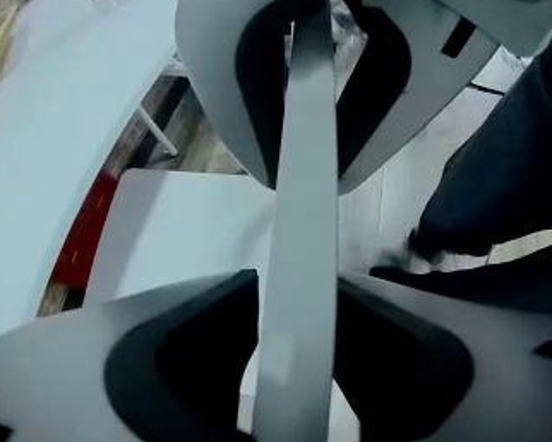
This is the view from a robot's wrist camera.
Depth estimate for the surface at (326, 81), please. (in cm) Round it. Return JSON.
Answer:
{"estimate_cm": 7}
what is distance of the surface at (54, 233) to the camera
(in cm) Round it. Return JSON.
Answer:
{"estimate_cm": 18}
the camera and the surface at (258, 165) less than 16 cm apart? Return JSON.
Answer:
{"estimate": true}
How much extra depth does the surface at (105, 209) have over the surface at (206, 88), in cm? Round it. Return JSON.
Answer:
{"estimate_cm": 61}
Pick the farther one: the surface at (366, 155) or the surface at (144, 132). Return JSON.
Answer:
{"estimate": "surface at (144, 132)"}
